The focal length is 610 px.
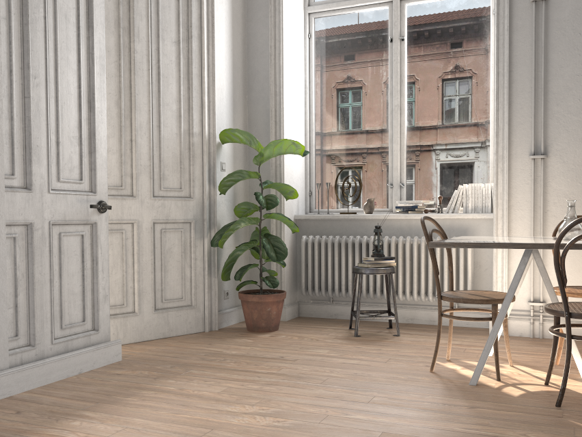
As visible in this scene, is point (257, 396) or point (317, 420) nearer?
point (317, 420)

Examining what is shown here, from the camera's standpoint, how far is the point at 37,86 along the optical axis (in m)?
3.41

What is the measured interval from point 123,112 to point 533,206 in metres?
3.09

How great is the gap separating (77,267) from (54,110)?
0.92m

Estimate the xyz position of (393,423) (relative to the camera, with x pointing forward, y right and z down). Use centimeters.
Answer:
(263, 45, 90)

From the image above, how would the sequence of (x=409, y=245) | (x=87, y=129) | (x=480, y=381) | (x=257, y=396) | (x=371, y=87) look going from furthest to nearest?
(x=371, y=87)
(x=409, y=245)
(x=87, y=129)
(x=480, y=381)
(x=257, y=396)

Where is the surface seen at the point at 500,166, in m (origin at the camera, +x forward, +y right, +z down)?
(4.60, 1.60, -0.40)

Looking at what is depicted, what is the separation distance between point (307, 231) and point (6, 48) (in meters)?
3.01

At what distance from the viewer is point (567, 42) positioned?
4405 millimetres

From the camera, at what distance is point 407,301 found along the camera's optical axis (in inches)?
204

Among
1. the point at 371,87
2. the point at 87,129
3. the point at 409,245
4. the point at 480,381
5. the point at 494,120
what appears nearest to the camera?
the point at 480,381

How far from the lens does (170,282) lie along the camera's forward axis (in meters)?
4.69

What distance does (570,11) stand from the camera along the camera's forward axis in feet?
14.4

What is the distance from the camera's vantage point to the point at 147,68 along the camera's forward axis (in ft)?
15.0

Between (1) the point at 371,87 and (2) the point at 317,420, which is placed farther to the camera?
(1) the point at 371,87

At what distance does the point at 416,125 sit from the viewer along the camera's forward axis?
5.39m

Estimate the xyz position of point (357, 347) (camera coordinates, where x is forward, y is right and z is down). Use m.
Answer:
(4.20, 0.47, 0.91)

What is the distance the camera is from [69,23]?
144 inches

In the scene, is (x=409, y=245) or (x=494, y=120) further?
(x=409, y=245)

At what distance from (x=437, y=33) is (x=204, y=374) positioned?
3567 mm

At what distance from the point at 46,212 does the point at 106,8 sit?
1.71 metres

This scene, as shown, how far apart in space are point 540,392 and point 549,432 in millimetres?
604

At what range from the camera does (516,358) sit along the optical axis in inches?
151
